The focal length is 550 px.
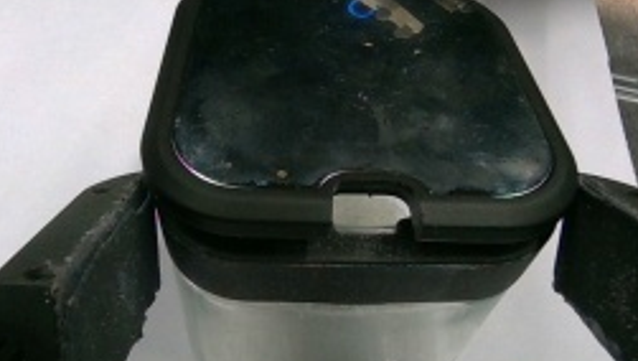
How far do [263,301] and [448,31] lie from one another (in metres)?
0.058

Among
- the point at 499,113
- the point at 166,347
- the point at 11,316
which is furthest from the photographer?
the point at 166,347

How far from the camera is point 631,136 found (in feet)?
3.871

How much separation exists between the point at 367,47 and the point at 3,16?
22.4cm

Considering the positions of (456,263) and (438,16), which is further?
(438,16)

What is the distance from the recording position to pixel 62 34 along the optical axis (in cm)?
24.4

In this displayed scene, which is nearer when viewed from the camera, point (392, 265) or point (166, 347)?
point (392, 265)

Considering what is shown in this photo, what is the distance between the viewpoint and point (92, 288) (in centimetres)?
7.1

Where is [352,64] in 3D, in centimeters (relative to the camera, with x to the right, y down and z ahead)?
(0.5, -1.9, 9.2)

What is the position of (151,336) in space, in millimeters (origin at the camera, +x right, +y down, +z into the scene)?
(-49, 46, 161)

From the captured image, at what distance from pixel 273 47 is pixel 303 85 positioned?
1.0 centimetres

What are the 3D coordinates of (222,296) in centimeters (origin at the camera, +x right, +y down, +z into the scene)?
(-1.5, 1.8, 8.4)

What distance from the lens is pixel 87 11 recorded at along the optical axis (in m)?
0.256

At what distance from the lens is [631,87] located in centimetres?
125.7

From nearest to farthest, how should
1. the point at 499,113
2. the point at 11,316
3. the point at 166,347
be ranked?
1. the point at 11,316
2. the point at 499,113
3. the point at 166,347

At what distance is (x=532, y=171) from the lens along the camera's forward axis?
0.081 meters

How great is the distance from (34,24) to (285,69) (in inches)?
8.20

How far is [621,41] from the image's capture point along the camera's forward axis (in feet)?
4.548

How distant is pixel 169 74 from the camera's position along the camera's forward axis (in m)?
0.087

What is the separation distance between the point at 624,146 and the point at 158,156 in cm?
21.4

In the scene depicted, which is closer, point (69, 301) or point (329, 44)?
point (69, 301)

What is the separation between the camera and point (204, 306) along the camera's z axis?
0.294 feet
